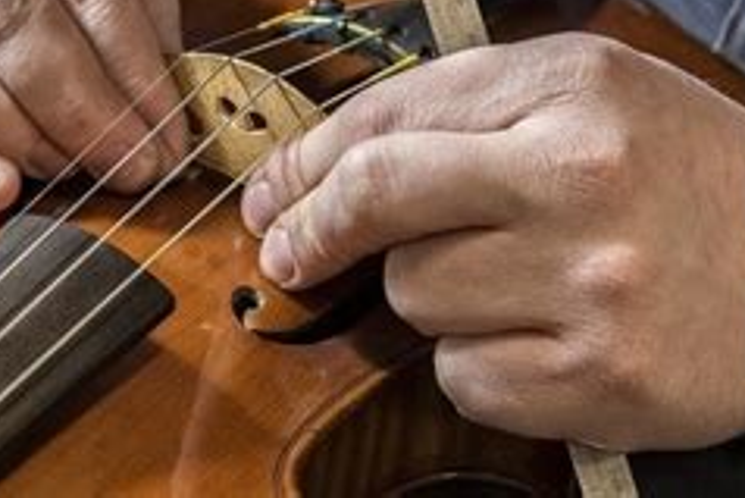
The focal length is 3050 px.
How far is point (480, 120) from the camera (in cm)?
75.1
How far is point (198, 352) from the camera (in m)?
0.777
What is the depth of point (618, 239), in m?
0.739
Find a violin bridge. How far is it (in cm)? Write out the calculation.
Location: (239, 111)
Edge pixels: (173, 76), (292, 136)
Apparent span = √((292 - 173)² + (136 - 76)²) = 133 px
Real span ≈ 3.6 cm
Distance = focal length × real span / apparent span = 3050 × 3.6 / 133 = 82.6 cm
